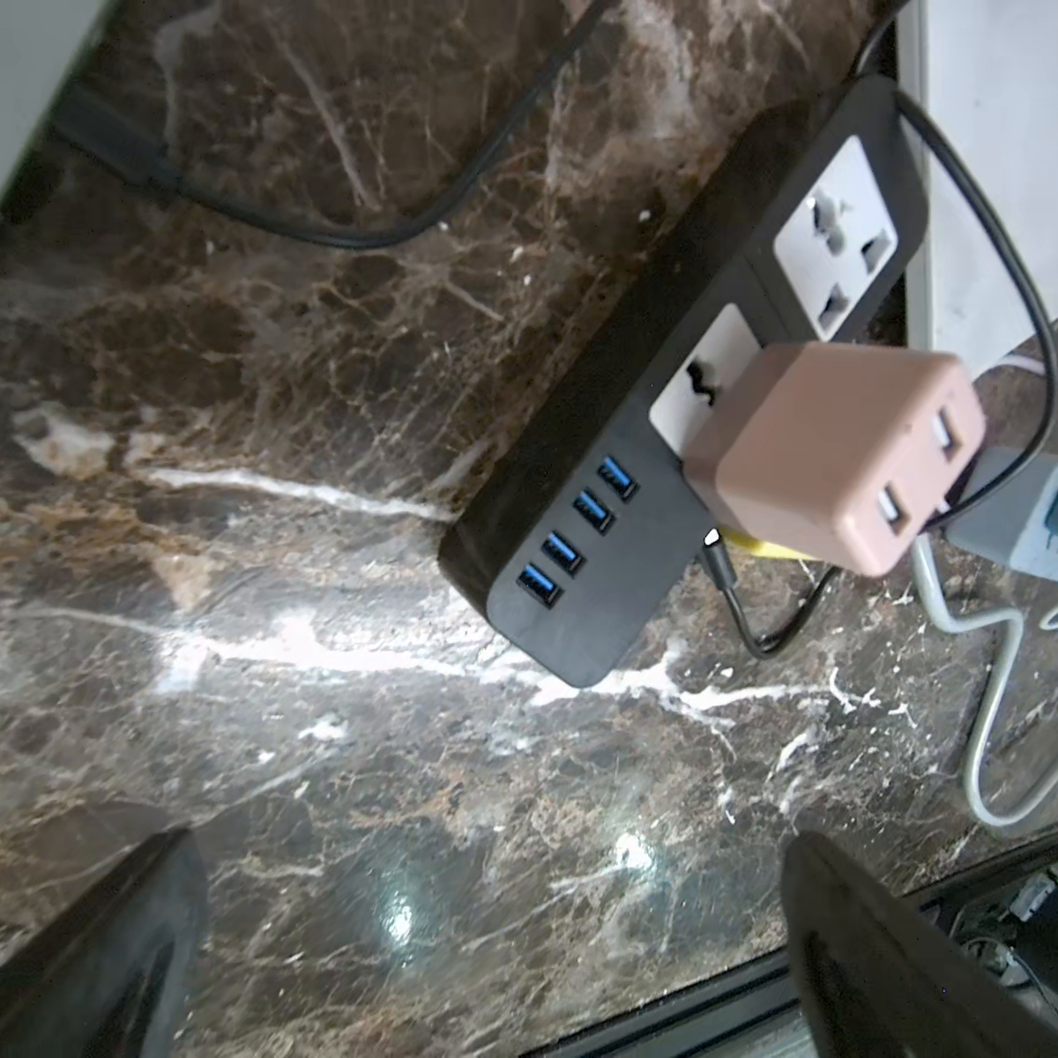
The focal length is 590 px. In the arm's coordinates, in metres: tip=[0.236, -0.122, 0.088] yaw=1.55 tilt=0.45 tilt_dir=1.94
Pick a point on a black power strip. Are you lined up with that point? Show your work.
Black power strip: pixel (577, 534)
Going straight down, the gripper lands at: (370, 642)
Gap right in the image ≈ 0.044 m
Gap up in the image ≈ 0.032 m
Image right, in the arm's axes = (cos(yaw), sin(yaw)) = (cos(1.55), sin(1.55)) = (0.021, 1.000)
Image up, in the arm's axes = (-sin(yaw), cos(yaw)) = (-1.000, 0.021)
Move = gap right · image right + gap up · image up = 0.044 · (0.021, 1.000) + 0.032 · (-1.000, 0.021) = (-0.031, 0.045) m
Target = tip + move = (0.236, -0.122) + (-0.031, 0.045) = (0.205, -0.077) m
Distance to move = √((-0.031)² + 0.045²) = 0.055 m
Lined up (within 0.02 m)? 0.055 ≥ 0.02, so no
